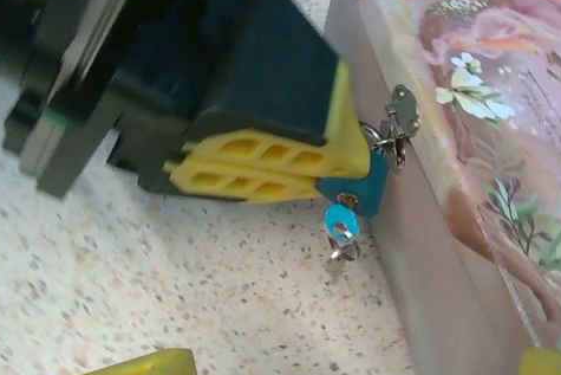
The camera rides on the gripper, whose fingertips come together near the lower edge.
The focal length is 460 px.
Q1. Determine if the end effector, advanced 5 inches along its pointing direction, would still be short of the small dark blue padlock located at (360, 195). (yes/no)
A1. no

